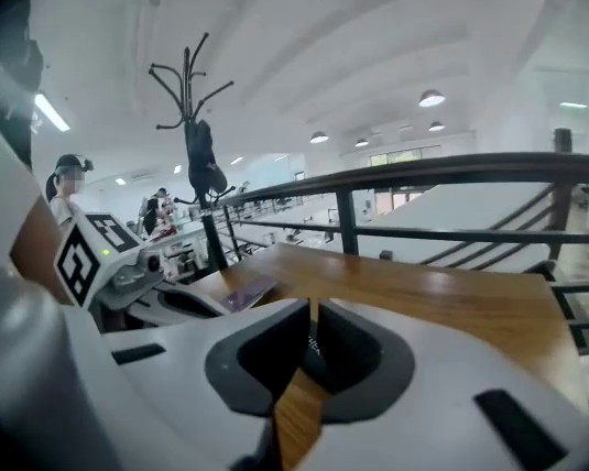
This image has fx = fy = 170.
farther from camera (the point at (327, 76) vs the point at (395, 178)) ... The point at (327, 76)
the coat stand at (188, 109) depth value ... 0.525 meters
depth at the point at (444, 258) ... 1.369 meters
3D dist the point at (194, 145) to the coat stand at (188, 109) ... 0.197 meters
